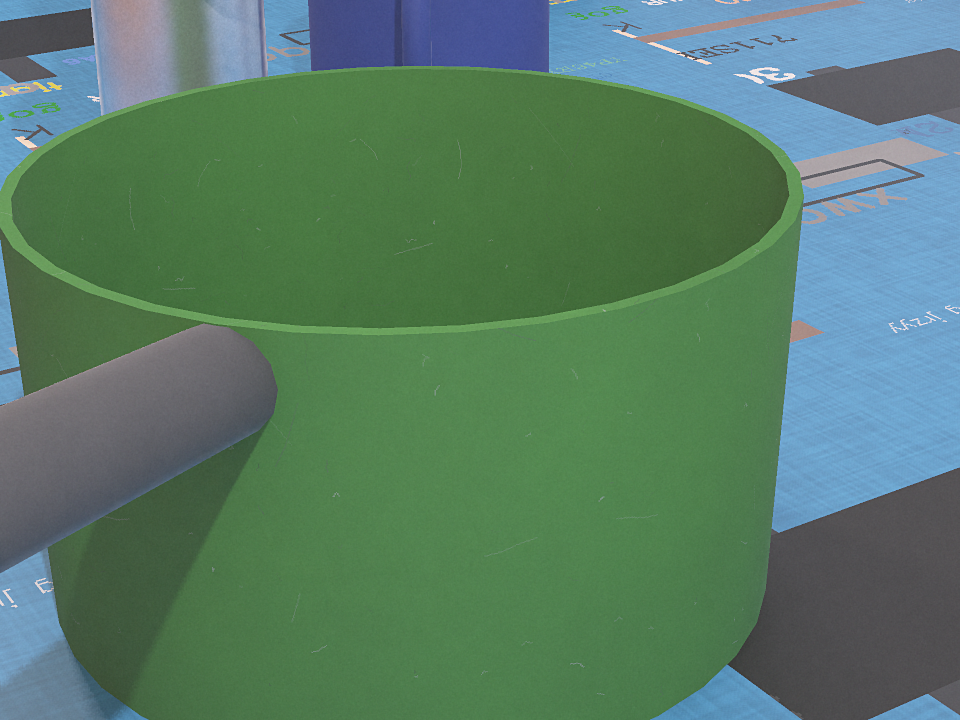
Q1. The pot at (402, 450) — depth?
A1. Approx. 13.0 inches

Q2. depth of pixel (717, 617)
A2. Approx. 15.2 inches

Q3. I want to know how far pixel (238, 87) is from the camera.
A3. Approx. 18.2 inches

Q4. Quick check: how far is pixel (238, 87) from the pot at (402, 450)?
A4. Approx. 6.4 inches

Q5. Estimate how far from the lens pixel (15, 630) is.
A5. Approx. 16.2 inches

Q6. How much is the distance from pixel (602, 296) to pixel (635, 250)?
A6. Approx. 0.7 inches

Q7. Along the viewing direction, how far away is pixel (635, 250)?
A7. Approx. 18.4 inches

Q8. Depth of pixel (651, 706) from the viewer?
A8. Approx. 14.9 inches

